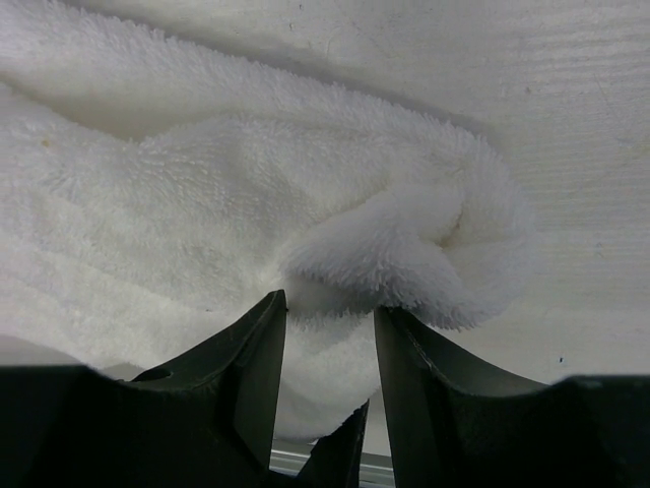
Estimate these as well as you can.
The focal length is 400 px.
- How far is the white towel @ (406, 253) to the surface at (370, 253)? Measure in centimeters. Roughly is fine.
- 1 cm
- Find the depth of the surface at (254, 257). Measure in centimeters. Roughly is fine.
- 16 cm
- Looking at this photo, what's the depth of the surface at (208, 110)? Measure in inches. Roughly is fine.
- 5 in
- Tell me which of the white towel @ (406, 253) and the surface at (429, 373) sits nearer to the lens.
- The surface at (429, 373)
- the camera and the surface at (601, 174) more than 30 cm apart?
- Nope
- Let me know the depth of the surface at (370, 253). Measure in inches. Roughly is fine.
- 5 in
